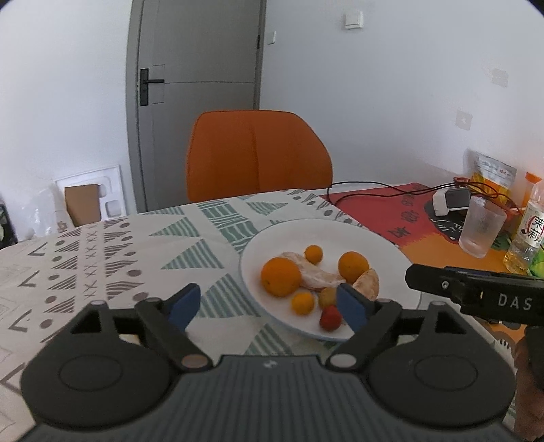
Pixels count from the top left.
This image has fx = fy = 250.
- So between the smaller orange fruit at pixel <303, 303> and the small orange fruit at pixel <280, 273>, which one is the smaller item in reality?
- the smaller orange fruit
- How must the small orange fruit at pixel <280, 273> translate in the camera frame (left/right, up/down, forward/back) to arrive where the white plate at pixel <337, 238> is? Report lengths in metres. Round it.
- 0.08 m right, then 0.03 m up, then 0.09 m forward
